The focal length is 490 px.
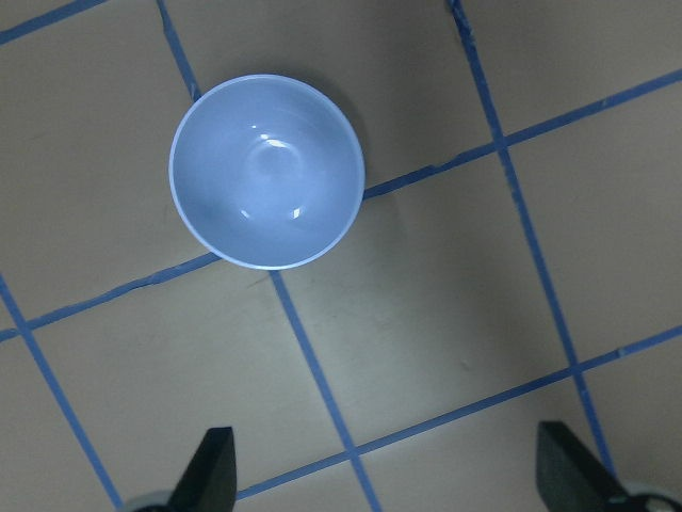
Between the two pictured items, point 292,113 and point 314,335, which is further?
point 314,335

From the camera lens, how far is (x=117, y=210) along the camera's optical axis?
0.438 meters

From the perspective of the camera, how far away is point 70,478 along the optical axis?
0.477 m

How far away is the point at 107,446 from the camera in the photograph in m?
0.475

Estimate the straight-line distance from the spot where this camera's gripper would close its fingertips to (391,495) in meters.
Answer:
0.392

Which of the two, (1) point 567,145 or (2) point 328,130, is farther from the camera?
(1) point 567,145

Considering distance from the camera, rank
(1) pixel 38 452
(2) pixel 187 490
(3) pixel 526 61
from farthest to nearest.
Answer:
(1) pixel 38 452, (3) pixel 526 61, (2) pixel 187 490

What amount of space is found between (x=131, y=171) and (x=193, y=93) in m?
0.087

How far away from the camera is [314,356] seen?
18.67 inches

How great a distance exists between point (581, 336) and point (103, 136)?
18.97 inches

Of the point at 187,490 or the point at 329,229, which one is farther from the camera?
the point at 329,229

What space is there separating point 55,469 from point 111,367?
0.120 m

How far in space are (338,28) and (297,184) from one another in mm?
137

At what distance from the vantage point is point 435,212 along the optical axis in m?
0.458

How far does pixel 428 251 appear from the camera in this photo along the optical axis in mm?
464

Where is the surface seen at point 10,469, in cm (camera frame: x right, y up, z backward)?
(-32.1, -20.4, -47.2)

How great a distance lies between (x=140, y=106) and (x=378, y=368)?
0.322m

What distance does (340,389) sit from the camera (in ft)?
1.583

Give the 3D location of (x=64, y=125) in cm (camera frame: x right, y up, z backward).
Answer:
(-24.0, 11.4, -42.4)

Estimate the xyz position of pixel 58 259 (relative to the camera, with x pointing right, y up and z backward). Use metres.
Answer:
(-0.255, -0.002, -0.441)

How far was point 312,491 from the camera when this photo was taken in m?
0.499

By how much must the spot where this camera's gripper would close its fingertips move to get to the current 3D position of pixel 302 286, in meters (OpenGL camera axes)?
(-0.051, 0.031, -0.302)

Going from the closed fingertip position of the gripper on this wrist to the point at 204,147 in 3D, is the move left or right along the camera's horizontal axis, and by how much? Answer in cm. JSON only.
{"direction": "left", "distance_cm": 12.4}

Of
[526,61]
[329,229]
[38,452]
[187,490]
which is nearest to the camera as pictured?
[187,490]

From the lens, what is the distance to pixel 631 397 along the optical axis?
502 millimetres

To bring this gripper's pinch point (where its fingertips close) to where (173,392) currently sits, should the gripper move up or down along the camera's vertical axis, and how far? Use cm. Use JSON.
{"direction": "down", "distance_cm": 7.0}

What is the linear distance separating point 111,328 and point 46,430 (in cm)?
12.1
